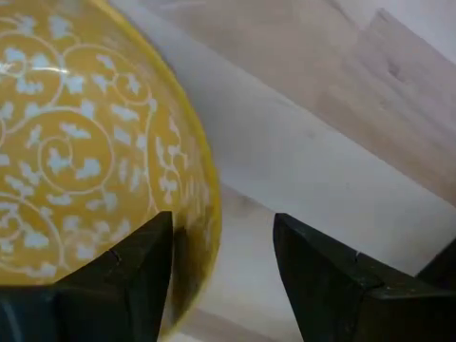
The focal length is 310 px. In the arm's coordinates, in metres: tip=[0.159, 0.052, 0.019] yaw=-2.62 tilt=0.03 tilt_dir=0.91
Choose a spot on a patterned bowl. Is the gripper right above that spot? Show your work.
Patterned bowl: at (47, 142)
Where the gripper would land: (221, 185)
Error right in the picture: about -0.067 m
Error up in the picture: about 0.026 m
Picture right, in the arm's axes = (cos(yaw), sin(yaw)) = (cos(-2.62), sin(-2.62)) = (-0.867, -0.498)
Picture up, in the arm's axes = (-sin(yaw), cos(yaw)) = (0.498, -0.867)
Move = error right * picture right + error up * picture up = -0.067 * (-0.867, -0.498) + 0.026 * (0.498, -0.867) = (0.071, 0.011) m
New position = tip + move = (0.159, 0.052) + (0.071, 0.011) = (0.230, 0.063) m
Length of the move = sqrt(0.071^2 + 0.011^2) = 0.072 m
Lined up (within 0.02 m)? 0.072 >= 0.02, so no
